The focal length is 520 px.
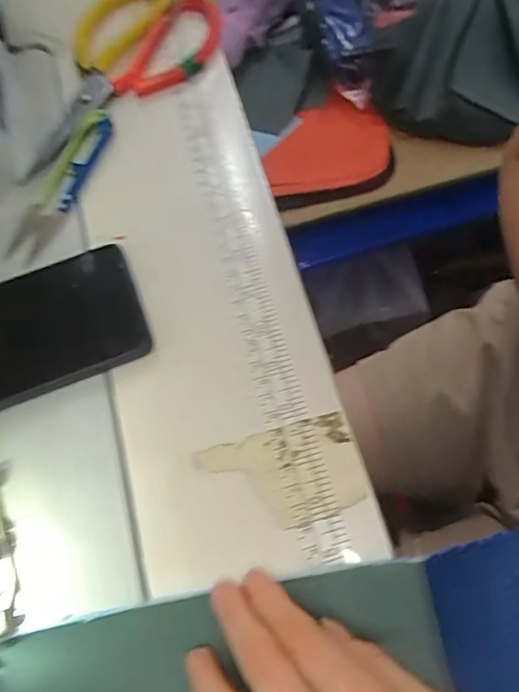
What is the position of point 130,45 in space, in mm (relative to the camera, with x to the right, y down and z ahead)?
(-98, -228, 407)

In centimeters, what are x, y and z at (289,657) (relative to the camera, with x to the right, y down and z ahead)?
(1.2, 12.6, 20.6)

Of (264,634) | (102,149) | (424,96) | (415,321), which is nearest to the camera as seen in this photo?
(264,634)

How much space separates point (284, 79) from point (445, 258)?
1.418 ft

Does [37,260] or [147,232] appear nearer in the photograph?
[37,260]

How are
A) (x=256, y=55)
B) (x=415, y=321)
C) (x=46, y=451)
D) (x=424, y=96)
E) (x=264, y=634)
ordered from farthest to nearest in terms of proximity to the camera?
(x=415, y=321)
(x=256, y=55)
(x=424, y=96)
(x=46, y=451)
(x=264, y=634)

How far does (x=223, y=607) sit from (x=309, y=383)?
121 mm

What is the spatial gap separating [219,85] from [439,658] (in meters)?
0.38

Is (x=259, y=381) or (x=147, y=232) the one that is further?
(x=147, y=232)

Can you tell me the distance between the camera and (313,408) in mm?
284

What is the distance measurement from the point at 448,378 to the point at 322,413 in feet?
0.69

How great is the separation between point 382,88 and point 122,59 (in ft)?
1.19

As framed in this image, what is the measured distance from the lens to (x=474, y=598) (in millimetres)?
222

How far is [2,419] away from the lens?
0.29 metres

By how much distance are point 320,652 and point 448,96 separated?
2.055ft

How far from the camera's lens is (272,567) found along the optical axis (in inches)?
9.99

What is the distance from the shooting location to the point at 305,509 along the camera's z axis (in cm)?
26.4

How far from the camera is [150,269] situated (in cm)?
40.5

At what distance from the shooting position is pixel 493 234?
0.91 meters

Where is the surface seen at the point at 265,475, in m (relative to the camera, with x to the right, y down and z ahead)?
(0.003, 0.068, 0.272)

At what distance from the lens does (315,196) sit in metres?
0.61

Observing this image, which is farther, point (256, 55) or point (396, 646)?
point (256, 55)

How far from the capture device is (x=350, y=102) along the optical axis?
66.1 centimetres
